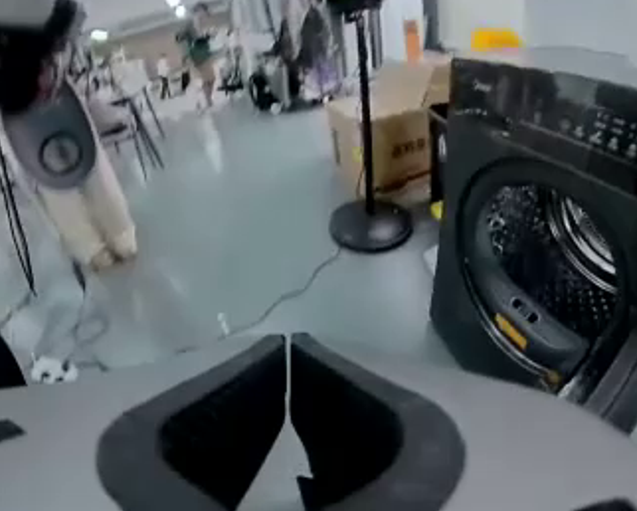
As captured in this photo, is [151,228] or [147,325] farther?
[151,228]

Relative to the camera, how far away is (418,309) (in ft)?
3.638

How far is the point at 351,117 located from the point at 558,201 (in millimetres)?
1151

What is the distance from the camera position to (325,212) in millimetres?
1637

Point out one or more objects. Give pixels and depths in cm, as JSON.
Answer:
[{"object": "drum", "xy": [548, 252], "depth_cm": 60.6}]

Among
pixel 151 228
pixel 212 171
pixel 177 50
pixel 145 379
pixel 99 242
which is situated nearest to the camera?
pixel 145 379

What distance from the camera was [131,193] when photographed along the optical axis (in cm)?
211.1

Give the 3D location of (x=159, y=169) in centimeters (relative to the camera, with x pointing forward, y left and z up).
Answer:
(243.2, 147.2, 75.7)

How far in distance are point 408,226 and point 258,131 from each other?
6.987 ft

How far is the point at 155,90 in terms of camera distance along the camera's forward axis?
12.325ft

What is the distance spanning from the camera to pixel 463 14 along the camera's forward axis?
4.411ft

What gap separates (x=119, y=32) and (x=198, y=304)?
5.216m

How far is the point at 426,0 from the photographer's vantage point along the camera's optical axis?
156.6cm

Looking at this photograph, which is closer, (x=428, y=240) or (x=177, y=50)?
(x=428, y=240)

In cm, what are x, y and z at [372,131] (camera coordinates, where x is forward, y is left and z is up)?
(140.1, -28.4, 60.9)

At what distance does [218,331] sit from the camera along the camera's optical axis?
1122 mm

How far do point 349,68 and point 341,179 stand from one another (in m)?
2.024

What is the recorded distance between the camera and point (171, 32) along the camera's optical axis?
365.9cm
